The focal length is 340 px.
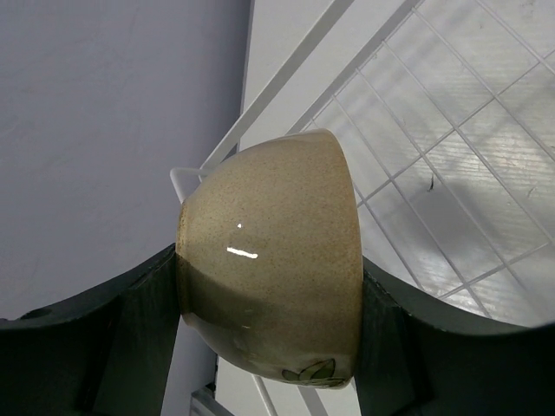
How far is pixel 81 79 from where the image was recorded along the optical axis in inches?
11.72

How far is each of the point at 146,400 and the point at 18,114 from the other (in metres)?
0.27

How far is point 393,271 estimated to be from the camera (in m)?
0.29

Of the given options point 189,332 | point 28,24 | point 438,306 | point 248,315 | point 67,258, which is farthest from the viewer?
point 189,332

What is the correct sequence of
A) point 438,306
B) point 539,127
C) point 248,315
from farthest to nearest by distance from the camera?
point 539,127 > point 248,315 > point 438,306

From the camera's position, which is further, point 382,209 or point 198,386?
point 198,386

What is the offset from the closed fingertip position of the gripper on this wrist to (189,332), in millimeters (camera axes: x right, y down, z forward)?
(-108, 142, 294)

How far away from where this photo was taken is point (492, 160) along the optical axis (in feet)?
0.79

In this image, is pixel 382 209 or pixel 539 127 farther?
pixel 382 209

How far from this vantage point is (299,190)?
109 millimetres

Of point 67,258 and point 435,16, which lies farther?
point 67,258

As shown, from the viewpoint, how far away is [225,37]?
40.7cm

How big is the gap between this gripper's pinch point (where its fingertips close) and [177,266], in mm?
39

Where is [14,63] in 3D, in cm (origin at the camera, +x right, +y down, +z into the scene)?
(-20.3, -11.4, 26.1)

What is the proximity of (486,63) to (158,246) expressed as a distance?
1.161 feet

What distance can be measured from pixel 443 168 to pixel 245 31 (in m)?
0.31

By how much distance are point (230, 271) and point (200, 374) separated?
430 mm

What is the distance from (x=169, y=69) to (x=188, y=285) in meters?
0.31

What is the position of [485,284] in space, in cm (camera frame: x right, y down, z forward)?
(15.3, 5.5, 24.6)

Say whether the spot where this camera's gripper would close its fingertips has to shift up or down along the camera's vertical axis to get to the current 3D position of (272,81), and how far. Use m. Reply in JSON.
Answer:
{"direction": "up", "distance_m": 0.105}

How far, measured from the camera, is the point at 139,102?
34.2 cm

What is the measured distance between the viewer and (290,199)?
108mm

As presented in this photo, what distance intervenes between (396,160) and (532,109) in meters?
0.10

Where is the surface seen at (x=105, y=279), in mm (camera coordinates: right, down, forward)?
(-175, 71, 345)

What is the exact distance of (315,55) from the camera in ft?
1.11

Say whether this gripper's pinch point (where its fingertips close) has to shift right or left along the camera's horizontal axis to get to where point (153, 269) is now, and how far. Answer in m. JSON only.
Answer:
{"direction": "left", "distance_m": 0.034}

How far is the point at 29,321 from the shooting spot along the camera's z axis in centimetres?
6.6
